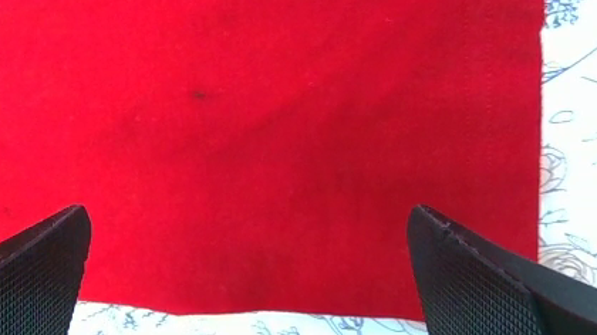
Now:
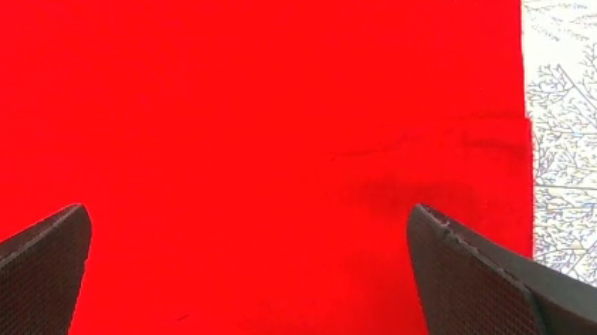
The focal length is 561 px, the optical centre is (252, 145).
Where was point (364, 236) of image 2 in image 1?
out of view
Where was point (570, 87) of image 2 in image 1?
out of view
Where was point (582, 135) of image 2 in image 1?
out of view
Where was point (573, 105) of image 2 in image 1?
out of view
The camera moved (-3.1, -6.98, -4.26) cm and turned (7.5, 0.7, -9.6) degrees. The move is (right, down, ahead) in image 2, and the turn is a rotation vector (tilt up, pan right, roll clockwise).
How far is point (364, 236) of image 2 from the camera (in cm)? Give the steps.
Same point in image 1: out of view, so can't triangulate
Depth: about 22.7 cm
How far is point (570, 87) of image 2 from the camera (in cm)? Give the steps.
Same point in image 1: out of view, so can't triangulate
Depth: about 19.6 cm
